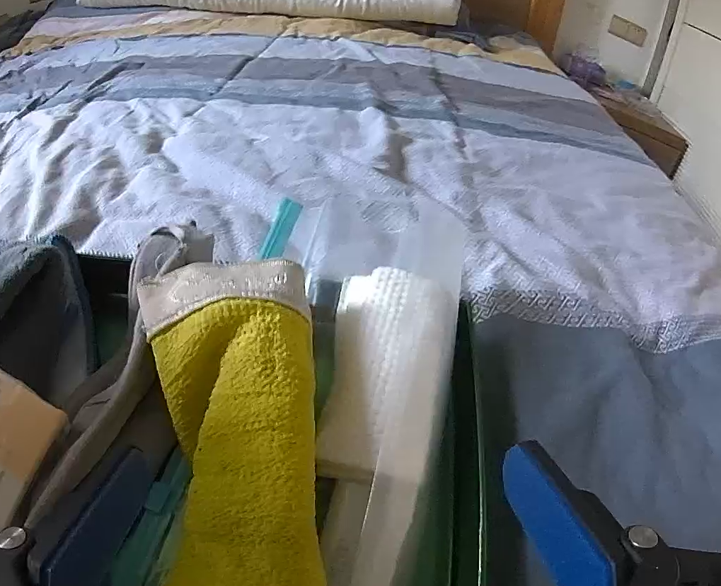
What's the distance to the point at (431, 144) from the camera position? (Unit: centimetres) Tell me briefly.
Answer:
Roughly 50.0 cm.
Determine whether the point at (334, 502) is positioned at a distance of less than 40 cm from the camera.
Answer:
yes
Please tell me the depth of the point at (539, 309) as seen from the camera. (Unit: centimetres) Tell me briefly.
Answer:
About 31.6 cm from the camera.
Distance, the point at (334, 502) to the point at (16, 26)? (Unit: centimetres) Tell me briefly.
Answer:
Estimated: 200.6 cm.
